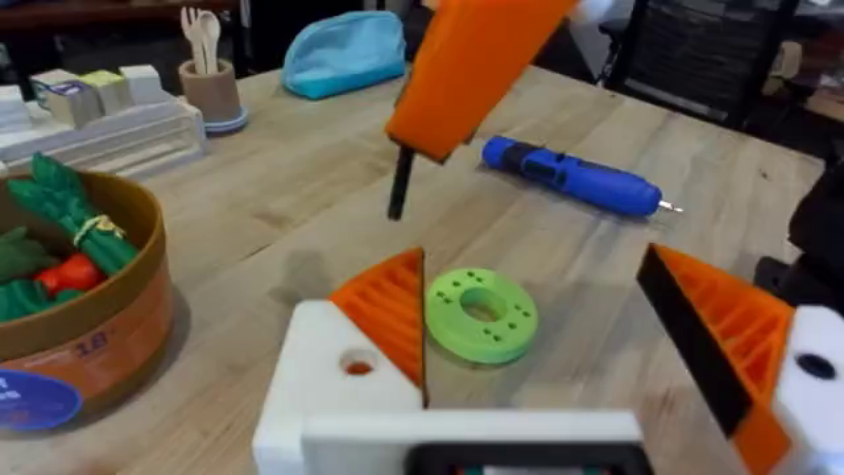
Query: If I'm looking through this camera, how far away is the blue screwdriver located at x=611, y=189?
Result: I'd estimate 52.3 centimetres.
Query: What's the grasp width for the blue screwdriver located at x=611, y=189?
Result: 4.1 centimetres or so.
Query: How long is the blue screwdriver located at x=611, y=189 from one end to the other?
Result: Around 24.2 centimetres, longest side.
